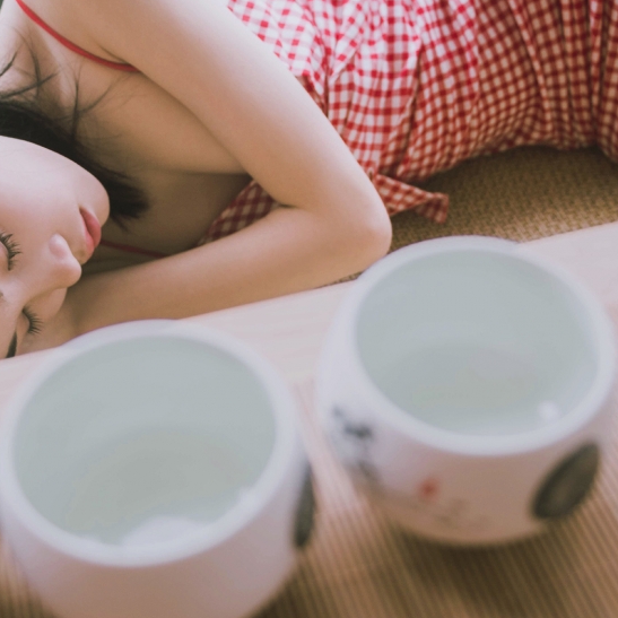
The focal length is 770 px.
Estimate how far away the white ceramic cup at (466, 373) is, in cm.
28.8
